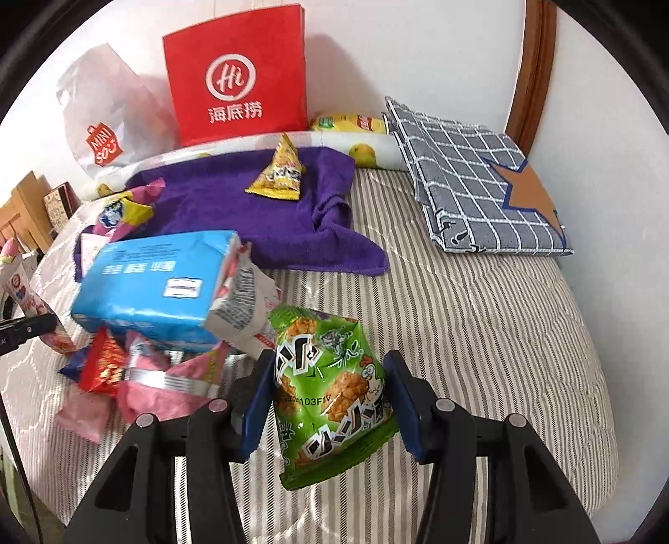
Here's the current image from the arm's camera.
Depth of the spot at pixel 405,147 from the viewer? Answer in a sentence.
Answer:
In camera coordinates, the spot at pixel 405,147 has a depth of 328 millimetres.
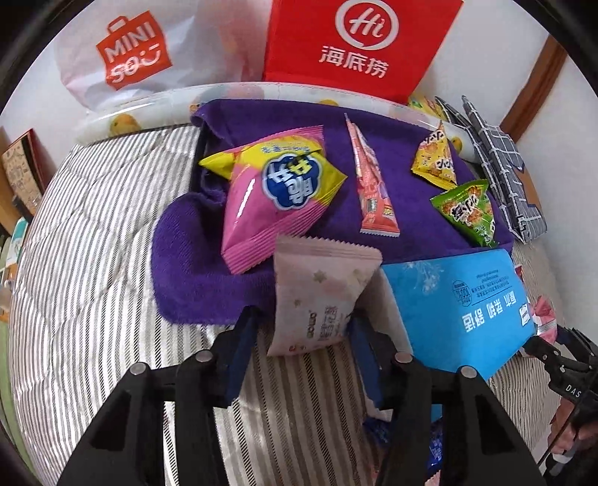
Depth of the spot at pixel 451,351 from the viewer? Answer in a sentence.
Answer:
In camera coordinates, the spot at pixel 451,351 has a depth of 89 millimetres.
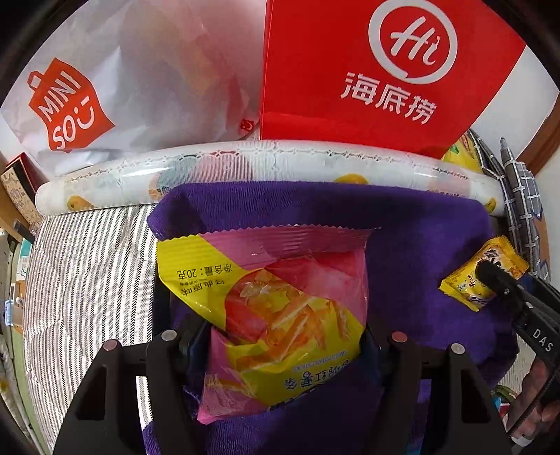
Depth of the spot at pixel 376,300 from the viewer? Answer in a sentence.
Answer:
In camera coordinates, the spot at pixel 376,300 has a depth of 151 millimetres.
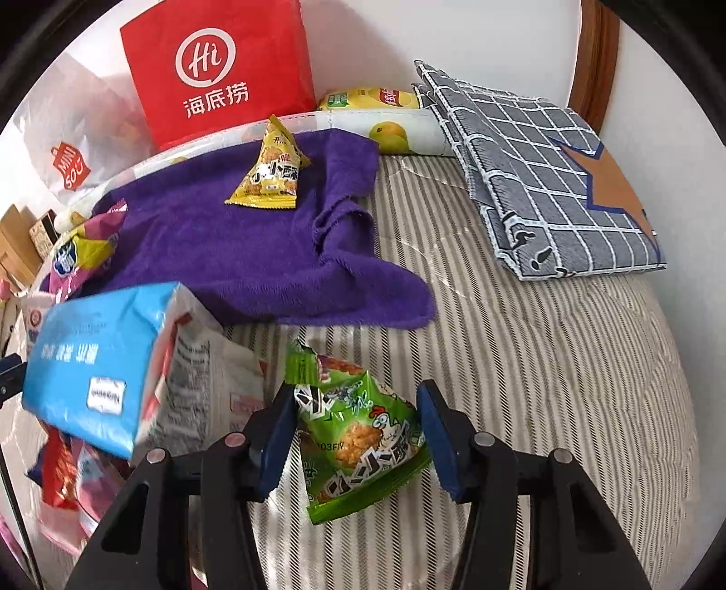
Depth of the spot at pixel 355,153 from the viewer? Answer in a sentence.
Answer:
In camera coordinates, the spot at pixel 355,153 has a depth of 227 millimetres.
